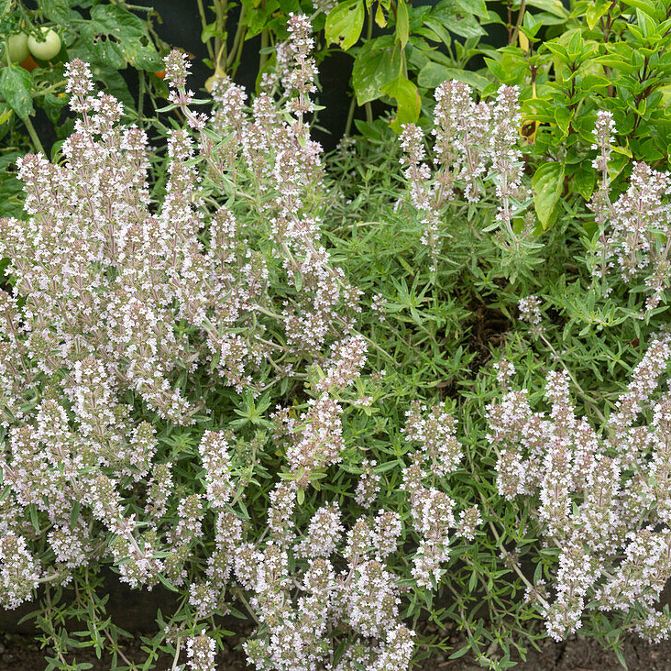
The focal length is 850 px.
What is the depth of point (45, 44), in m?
2.850
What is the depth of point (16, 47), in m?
2.840
